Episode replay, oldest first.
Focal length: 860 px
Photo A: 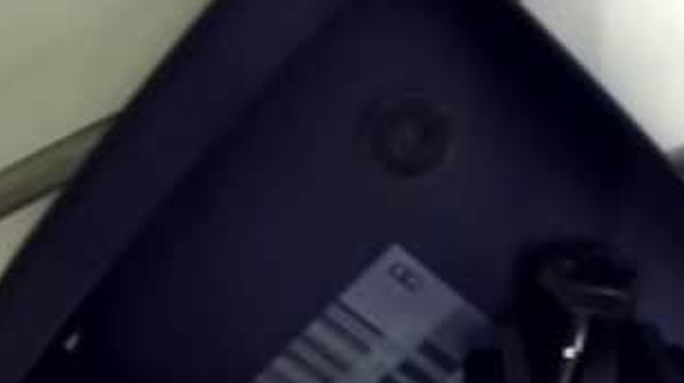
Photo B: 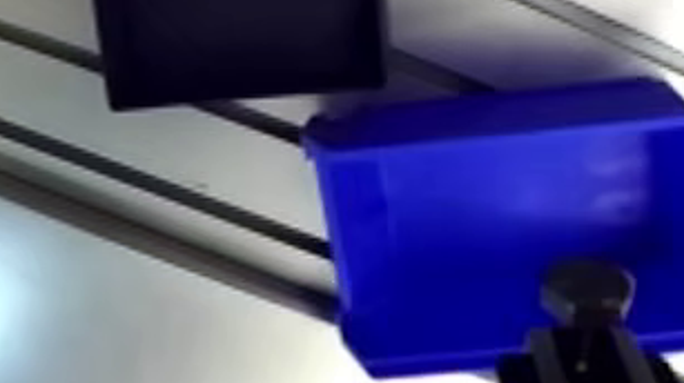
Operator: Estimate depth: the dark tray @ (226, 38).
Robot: 38.2 cm
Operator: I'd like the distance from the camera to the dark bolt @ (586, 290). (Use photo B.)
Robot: 16.1 cm
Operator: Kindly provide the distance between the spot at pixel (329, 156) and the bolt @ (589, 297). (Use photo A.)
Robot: 5.7 cm
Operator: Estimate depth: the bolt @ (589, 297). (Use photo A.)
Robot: 15.8 cm
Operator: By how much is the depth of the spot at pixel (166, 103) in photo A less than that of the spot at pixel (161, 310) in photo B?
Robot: 29.5 cm
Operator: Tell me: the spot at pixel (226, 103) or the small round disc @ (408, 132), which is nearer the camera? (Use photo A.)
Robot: the spot at pixel (226, 103)
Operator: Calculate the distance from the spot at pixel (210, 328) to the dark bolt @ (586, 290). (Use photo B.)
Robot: 29.6 cm
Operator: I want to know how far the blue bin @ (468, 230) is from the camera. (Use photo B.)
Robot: 40.4 cm
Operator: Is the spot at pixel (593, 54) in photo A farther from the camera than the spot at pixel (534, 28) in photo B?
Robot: no
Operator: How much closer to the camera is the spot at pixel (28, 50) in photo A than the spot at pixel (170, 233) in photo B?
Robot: 26.7 cm
